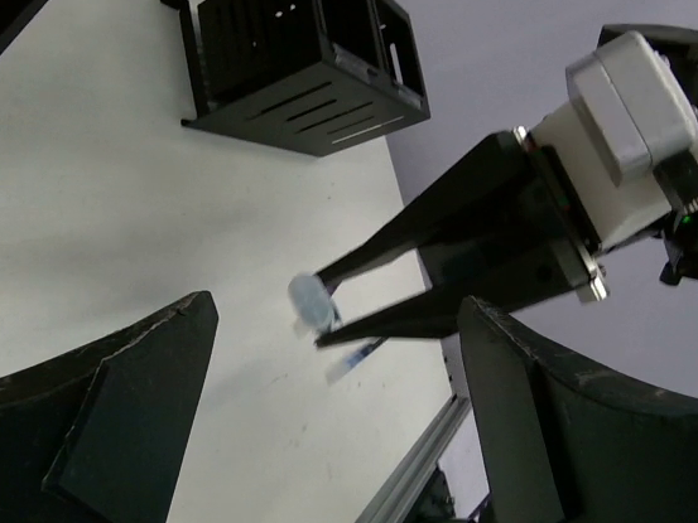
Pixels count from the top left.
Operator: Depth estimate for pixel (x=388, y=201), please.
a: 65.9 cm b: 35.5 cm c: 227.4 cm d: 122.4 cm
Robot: a: 65.9 cm
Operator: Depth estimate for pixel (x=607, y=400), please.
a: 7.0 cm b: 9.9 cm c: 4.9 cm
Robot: a: 7.0 cm
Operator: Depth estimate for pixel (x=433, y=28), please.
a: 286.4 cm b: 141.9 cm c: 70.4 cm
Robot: c: 70.4 cm
